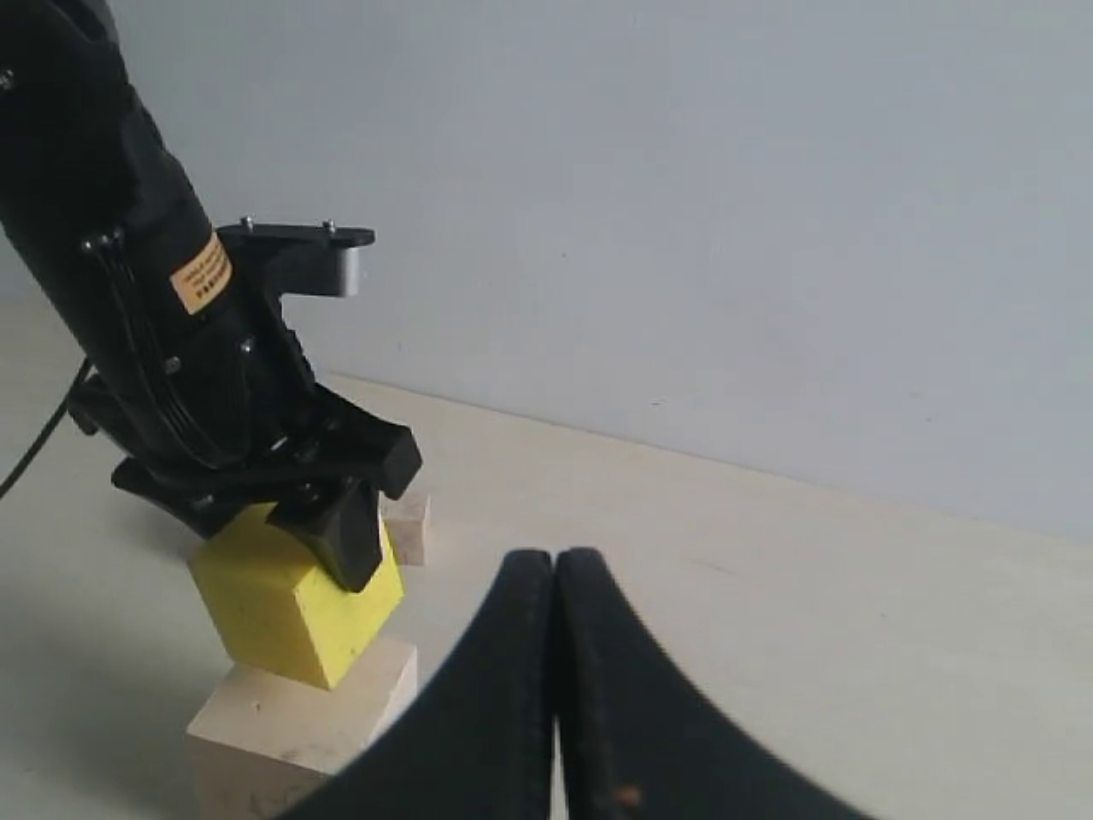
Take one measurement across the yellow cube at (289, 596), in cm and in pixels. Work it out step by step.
Real size ≈ 8.8 cm
Edge pixels: (196, 581), (390, 613)
Size in pixels = sqrt((390 - 196)^2 + (613 - 581)^2) = 197 px
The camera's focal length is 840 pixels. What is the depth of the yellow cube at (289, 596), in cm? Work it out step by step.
Depth = focal length * real size / size in pixels = 840 * 8.8 / 197 = 37.5 cm
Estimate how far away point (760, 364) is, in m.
0.697
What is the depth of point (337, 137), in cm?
73.7
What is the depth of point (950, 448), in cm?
67.5
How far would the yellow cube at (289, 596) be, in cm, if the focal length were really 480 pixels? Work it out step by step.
Depth = focal length * real size / size in pixels = 480 * 8.8 / 197 = 21.4 cm
